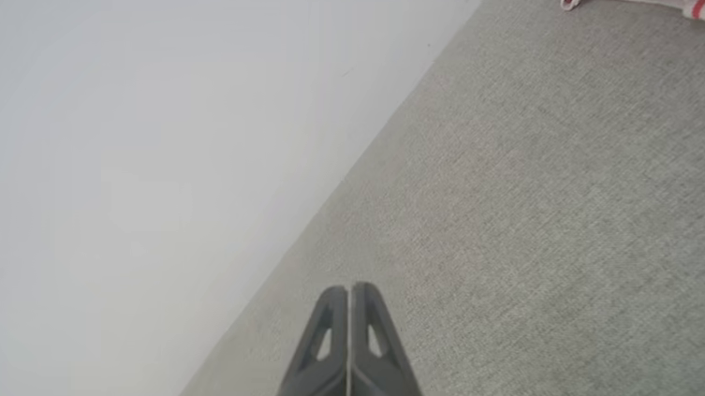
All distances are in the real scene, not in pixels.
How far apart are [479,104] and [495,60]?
0.039 metres

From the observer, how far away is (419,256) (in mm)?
259

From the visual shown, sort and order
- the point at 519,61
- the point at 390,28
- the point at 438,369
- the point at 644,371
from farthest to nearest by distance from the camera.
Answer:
the point at 390,28
the point at 519,61
the point at 438,369
the point at 644,371

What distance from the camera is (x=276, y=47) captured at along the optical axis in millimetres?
550

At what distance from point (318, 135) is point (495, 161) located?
39.2cm

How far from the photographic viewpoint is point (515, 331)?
0.183 meters

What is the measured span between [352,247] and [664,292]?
21.7 centimetres

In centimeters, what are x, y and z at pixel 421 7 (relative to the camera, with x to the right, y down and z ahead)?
(8.3, -22.7, 56.0)

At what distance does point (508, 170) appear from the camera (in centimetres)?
23.4

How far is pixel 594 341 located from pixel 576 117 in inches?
4.19

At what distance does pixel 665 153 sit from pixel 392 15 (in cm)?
44.2

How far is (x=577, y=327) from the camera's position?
164 millimetres

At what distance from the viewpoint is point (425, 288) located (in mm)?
241

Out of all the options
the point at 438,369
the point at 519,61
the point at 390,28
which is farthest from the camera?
the point at 390,28

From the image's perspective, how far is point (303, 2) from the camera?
535 mm

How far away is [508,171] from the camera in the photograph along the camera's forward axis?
23.4 centimetres

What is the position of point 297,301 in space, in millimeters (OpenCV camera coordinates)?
(-46, 87, 375)

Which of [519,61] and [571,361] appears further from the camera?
[519,61]

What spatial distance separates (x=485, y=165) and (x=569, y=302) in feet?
0.327

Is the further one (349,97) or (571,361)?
(349,97)

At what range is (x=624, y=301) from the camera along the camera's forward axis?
0.155 meters

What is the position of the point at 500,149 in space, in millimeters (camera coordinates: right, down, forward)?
(80, -26, 250)

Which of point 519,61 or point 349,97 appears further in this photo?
point 349,97
